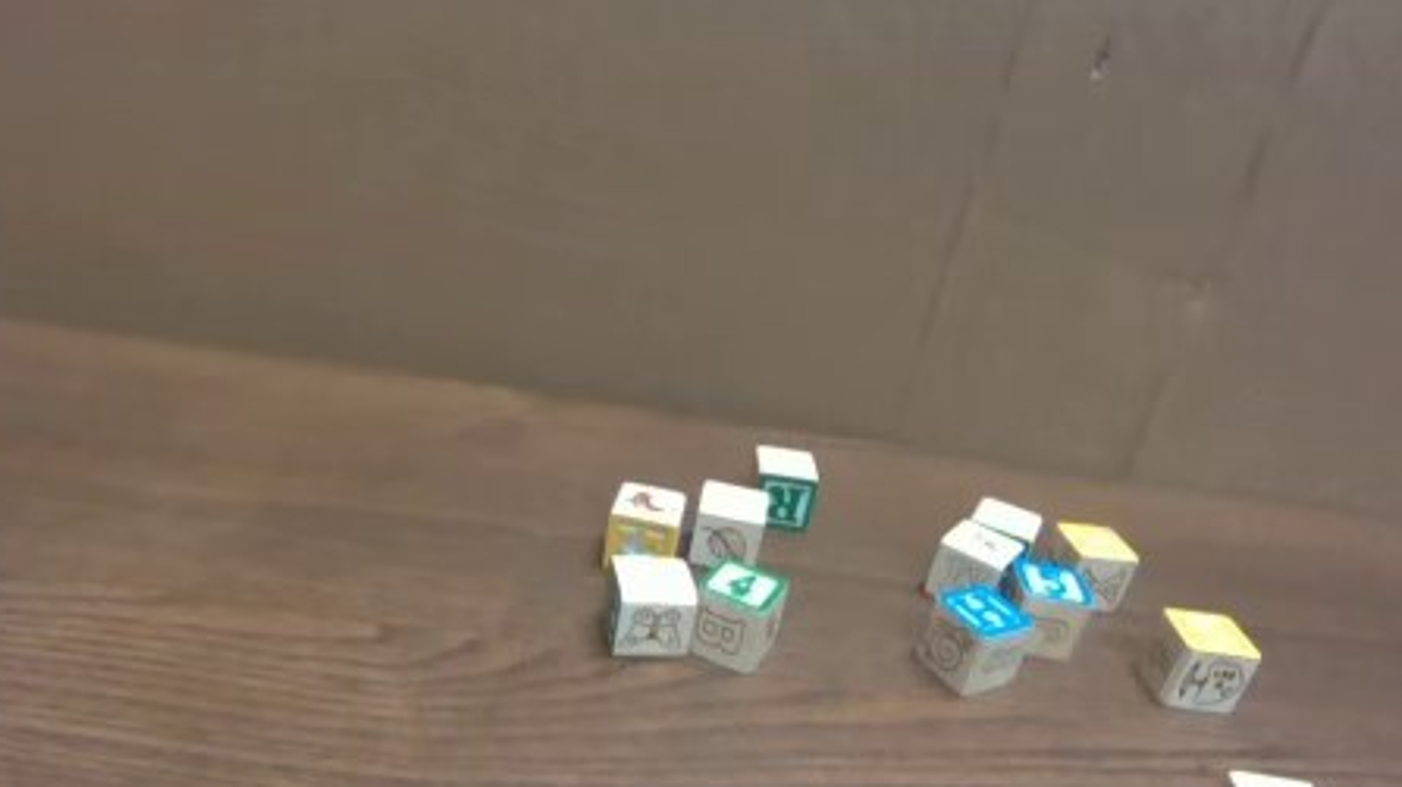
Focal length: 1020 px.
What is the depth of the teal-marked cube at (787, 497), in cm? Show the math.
Real span ≈ 3.9 cm
Edges: (787, 449), (787, 528)
Span in pixels = 528 - 449 = 79 px
Depth = focal length × real span / span in pixels = 1020 × 3.9 / 79 = 50.4 cm
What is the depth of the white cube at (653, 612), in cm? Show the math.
Real span ≈ 3.8 cm
Edges: (653, 559), (653, 656)
Span in pixels = 656 - 559 = 97 px
Depth = focal length × real span / span in pixels = 1020 × 3.8 / 97 = 40.0 cm
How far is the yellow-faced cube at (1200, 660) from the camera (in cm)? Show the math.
Real span ≈ 4.2 cm
Edges: (1178, 707), (1221, 616)
Span in pixels = √((1221 - 1178)² + (707 - 616)²) = 101 px
Depth = focal length × real span / span in pixels = 1020 × 4.2 / 101 = 42.4 cm
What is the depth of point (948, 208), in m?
0.565
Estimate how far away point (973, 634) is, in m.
0.401
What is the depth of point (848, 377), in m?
0.618
